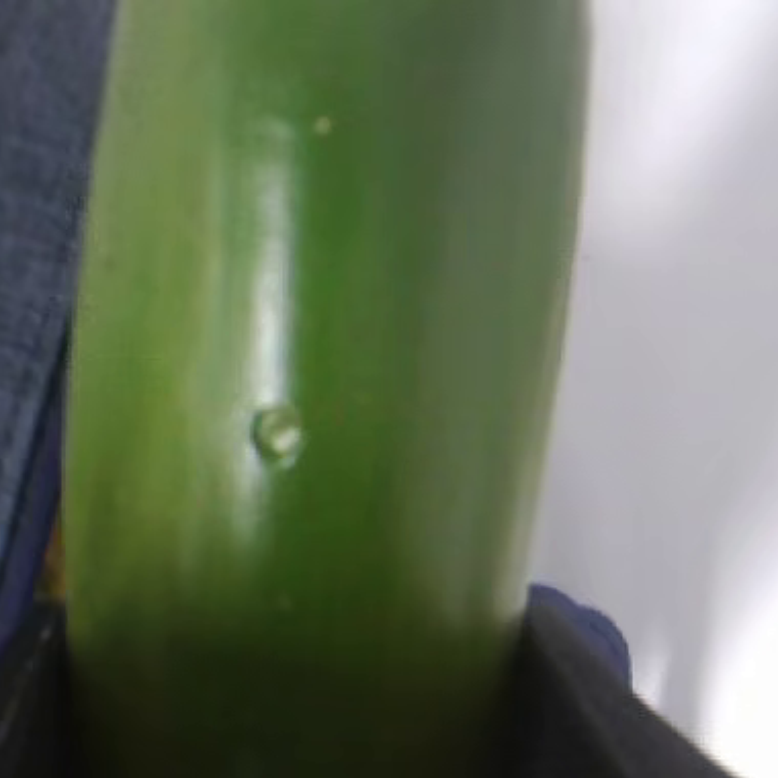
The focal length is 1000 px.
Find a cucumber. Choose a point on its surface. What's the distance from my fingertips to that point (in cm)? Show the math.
Where the fingertips would meet: at (290, 665), depth ≈ 12.1 cm
Cucumber: at (332, 226), depth ≈ 8.3 cm
Forward = object depth - fingertip depth = 8.3 - 12.1 = -3.8 cm
Right of the fingertips ≈ 0.4 cm
Down from the fingertips ≈ -4.4 cm
Distance = √(forward² + right² + down²) = √((-3.8)² + 0.4² + (-4.4)²) = 5.8 cm
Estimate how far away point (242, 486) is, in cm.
8.6
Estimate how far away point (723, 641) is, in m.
0.27
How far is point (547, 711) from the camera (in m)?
0.09
